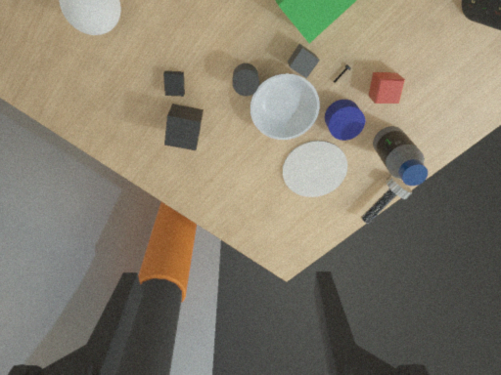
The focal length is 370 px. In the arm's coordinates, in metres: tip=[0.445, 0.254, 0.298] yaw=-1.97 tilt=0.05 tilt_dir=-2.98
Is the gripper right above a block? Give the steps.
Block: at (302, 61)
Where the gripper would land: (236, 48)
Error right in the image ≈ 0.077 m
Error up in the image ≈ -0.009 m
Image right, in the arm's axes = (cos(yaw), sin(yaw)) = (cos(-1.97), sin(-1.97)) = (-0.389, -0.921)
Image up, in the arm's axes = (-sin(yaw), cos(yaw)) = (0.921, -0.389)
Move = error right * image right + error up * image up = 0.077 * (-0.389, -0.921) + (-0.009) * (0.921, -0.389) = (-0.038, -0.067) m
Target = tip + move = (0.445, 0.254) + (-0.038, -0.067) = (0.407, 0.187) m
Length of the move = sqrt((-0.038)^2 + (-0.067)^2) = 0.077 m
Lined up (within 0.02 m)? 0.077 >= 0.02, so no
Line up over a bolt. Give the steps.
Bolt: at (346, 67)
Where the gripper would land: (236, 48)
Error right in the image ≈ 0.133 m
Error up in the image ≈ -0.023 m
Image right, in the arm's axes = (cos(yaw), sin(yaw)) = (cos(-1.97), sin(-1.97)) = (-0.389, -0.921)
Image up, in the arm's axes = (-sin(yaw), cos(yaw)) = (0.921, -0.389)
Move = error right * image right + error up * image up = 0.133 * (-0.389, -0.921) + (-0.023) * (0.921, -0.389) = (-0.073, -0.114) m
Target = tip + move = (0.445, 0.254) + (-0.073, -0.114) = (0.372, 0.140) m
Length of the move = sqrt((-0.073)^2 + (-0.114)^2) = 0.135 m
Already lined up (within 0.02 m)? 0.135 >= 0.02, so no
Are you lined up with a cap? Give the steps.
Cap: at (246, 79)
Where the gripper would land: (236, 48)
Error right in the image ≈ 0.010 m
Error up in the image ≈ -0.029 m
Image right, in the arm's axes = (cos(yaw), sin(yaw)) = (cos(-1.97), sin(-1.97)) = (-0.389, -0.921)
Image up, in the arm's axes = (-sin(yaw), cos(yaw)) = (0.921, -0.389)
Move = error right * image right + error up * image up = 0.010 * (-0.389, -0.921) + (-0.029) * (0.921, -0.389) = (-0.031, 0.002) m
Target = tip + move = (0.445, 0.254) + (-0.031, 0.002) = (0.414, 0.256) m
Length of the move = sqrt((-0.031)^2 + 0.002^2) = 0.031 m
Lined up (within 0.02 m)? 0.031 >= 0.02, so no
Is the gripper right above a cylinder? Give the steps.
Cylinder: at (344, 119)
Where the gripper would land: (236, 48)
Error right in the image ≈ 0.134 m
Error up in the image ≈ -0.081 m
Image right, in the arm's axes = (cos(yaw), sin(yaw)) = (cos(-1.97), sin(-1.97)) = (-0.389, -0.921)
Image up, in the arm's axes = (-sin(yaw), cos(yaw)) = (0.921, -0.389)
Move = error right * image right + error up * image up = 0.134 * (-0.389, -0.921) + (-0.081) * (0.921, -0.389) = (-0.127, -0.092) m
Target = tip + move = (0.445, 0.254) + (-0.127, -0.092) = (0.318, 0.162) m
Length of the move = sqrt((-0.127)^2 + (-0.092)^2) = 0.157 m
Lined up (within 0.02 m)? 0.157 >= 0.02, so no
